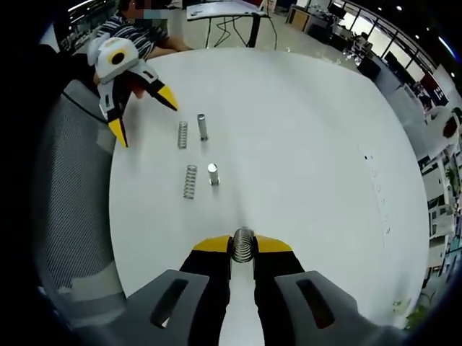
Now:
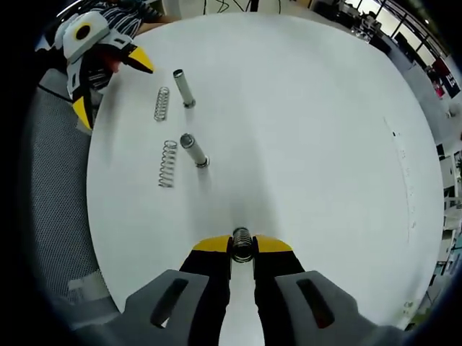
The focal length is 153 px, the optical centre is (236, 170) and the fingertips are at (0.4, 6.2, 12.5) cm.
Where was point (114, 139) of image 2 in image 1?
[139, 158]
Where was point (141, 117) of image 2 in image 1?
[164, 143]
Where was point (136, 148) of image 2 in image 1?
[162, 168]
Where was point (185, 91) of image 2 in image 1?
[203, 130]
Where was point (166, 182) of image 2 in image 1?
[189, 195]
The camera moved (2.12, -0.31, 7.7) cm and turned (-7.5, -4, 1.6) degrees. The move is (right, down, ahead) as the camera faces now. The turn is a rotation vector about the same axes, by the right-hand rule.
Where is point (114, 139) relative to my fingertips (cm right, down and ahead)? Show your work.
In image 1: (139, 158)
Lens distortion: too large to triangulate
Depth ≈ 17.3 cm
Right of the camera ≈ -18.5 cm
Down from the camera ≈ -4.7 cm
From the fingertips = (right, down, depth) − fingertips = (-18.5, -4.7, 17.3) − (0.4, 6.2, 12.5) = (-18.9, -10.9, 4.8) cm
Between the fingers? no
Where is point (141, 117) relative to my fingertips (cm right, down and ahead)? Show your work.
In image 1: (164, 143)
Lens distortion: too large to triangulate
Depth ≈ 18.0 cm
Right of the camera ≈ -13.8 cm
Down from the camera ≈ -7.6 cm
From the fingertips = (right, down, depth) − fingertips = (-13.8, -7.6, 18.0) − (0.4, 6.2, 12.5) = (-14.2, -13.8, 5.5) cm
Between the fingers? no
